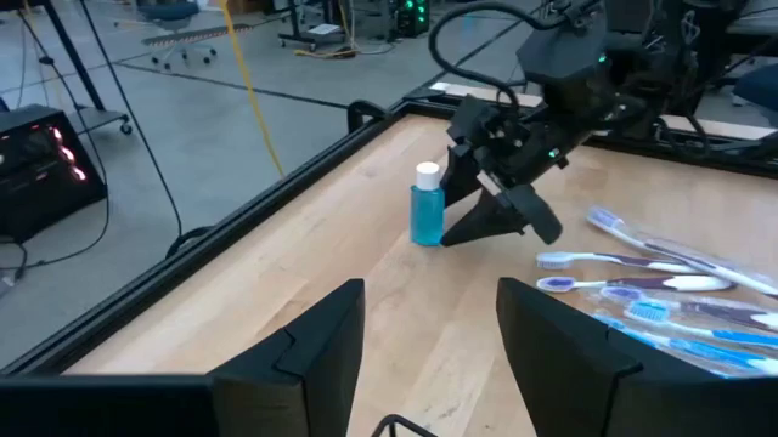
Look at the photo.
After an up-down flip of the picture, where would the toothbrush at pixel (557, 284) sit relative to the white cap at pixel (428, 169): left or right?
(A) left
(B) right
B
From the camera's view, which side of the toothbrush at pixel (557, 284) should you push, right or left, to slide it away from the blue bottle at pixel (428, 200)?
(A) left
(B) right
A
